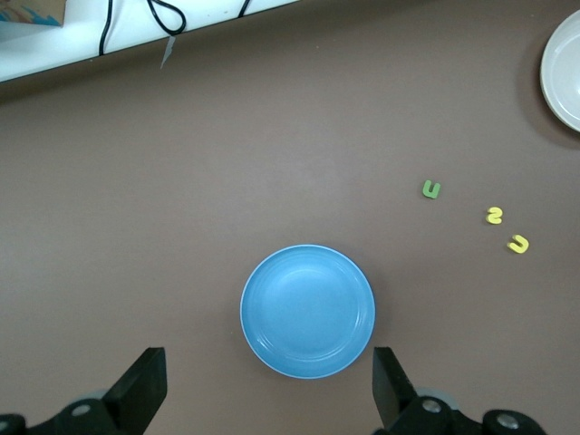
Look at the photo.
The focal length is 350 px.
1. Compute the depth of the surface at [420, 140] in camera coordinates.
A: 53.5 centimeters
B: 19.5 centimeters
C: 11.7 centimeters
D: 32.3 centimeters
A
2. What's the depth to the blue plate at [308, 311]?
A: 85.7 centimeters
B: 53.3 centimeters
B
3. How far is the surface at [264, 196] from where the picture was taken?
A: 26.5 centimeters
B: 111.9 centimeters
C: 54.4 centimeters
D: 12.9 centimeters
C
